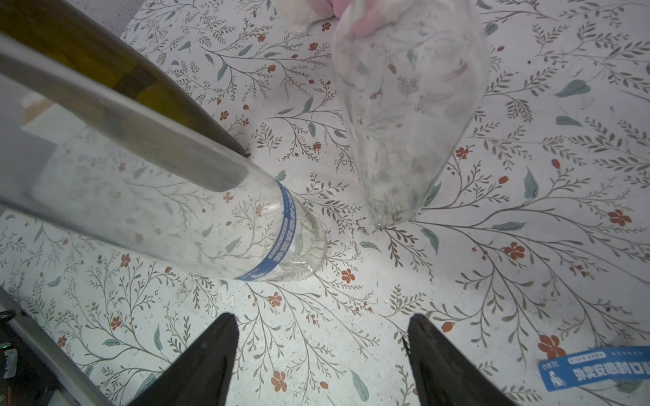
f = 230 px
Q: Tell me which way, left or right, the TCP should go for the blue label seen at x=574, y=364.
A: Right
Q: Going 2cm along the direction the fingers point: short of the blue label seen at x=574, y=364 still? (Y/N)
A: Y
